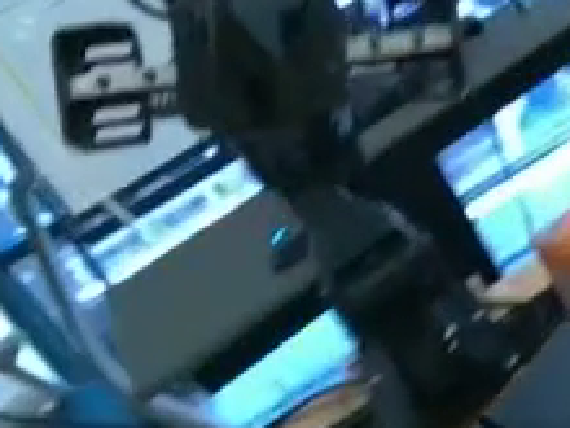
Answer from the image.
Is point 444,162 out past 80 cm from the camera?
yep
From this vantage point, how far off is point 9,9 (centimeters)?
about 340 cm
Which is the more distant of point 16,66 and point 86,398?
point 16,66
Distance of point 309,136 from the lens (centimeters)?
about 45 cm
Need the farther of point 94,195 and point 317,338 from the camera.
point 94,195
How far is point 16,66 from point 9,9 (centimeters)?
about 21 cm
